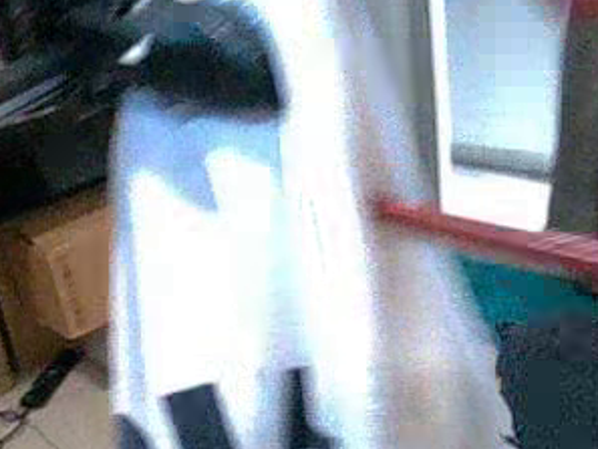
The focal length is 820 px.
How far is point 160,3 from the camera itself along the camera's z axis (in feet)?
0.737

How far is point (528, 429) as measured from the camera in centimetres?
9.9

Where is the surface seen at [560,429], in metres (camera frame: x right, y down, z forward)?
(0.028, 0.022, 0.092)

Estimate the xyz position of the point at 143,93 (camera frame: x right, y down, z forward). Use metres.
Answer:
(-0.046, -0.038, 0.235)

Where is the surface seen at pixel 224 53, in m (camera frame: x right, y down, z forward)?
(-0.020, -0.045, 0.213)

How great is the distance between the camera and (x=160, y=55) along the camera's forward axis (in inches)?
8.67

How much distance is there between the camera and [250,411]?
0.864 ft

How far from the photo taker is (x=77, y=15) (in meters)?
0.239

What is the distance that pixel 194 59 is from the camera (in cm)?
21.7

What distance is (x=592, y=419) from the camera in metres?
0.087

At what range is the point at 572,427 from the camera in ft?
0.295

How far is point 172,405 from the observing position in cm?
28.1
